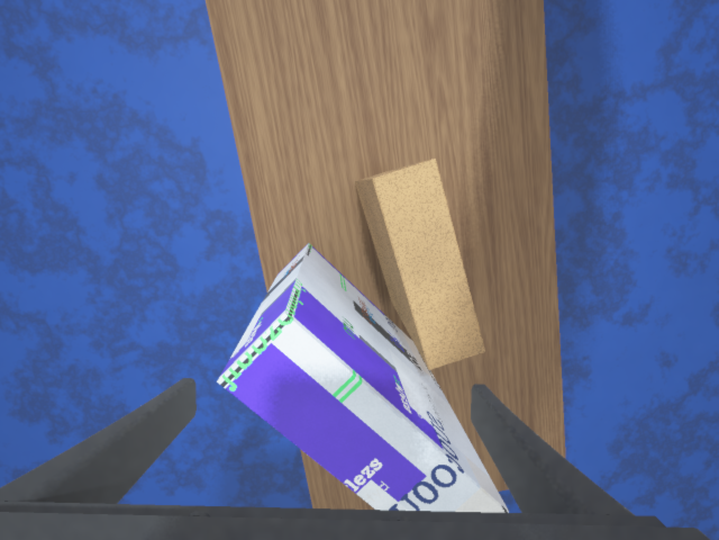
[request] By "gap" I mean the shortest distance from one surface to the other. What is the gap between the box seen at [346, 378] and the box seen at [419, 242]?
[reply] Around 1.3 centimeters
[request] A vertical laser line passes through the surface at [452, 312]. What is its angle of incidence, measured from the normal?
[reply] Around 0 deg
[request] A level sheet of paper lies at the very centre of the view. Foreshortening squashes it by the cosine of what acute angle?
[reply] Around 13 deg
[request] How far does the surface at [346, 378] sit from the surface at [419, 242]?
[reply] Around 8.8 centimeters
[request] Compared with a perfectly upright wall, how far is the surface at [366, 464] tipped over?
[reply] Around 90 deg
